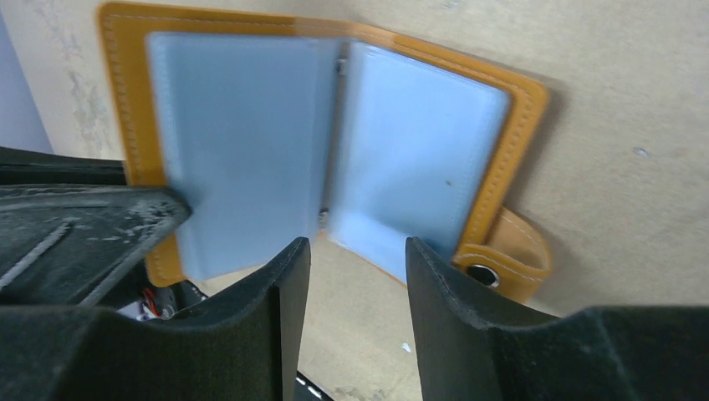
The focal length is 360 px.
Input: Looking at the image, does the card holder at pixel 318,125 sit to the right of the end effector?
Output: no
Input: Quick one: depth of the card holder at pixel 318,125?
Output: Around 14.5 centimeters.
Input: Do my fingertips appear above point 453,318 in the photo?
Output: Yes.
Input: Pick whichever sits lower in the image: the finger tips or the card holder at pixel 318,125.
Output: The finger tips.
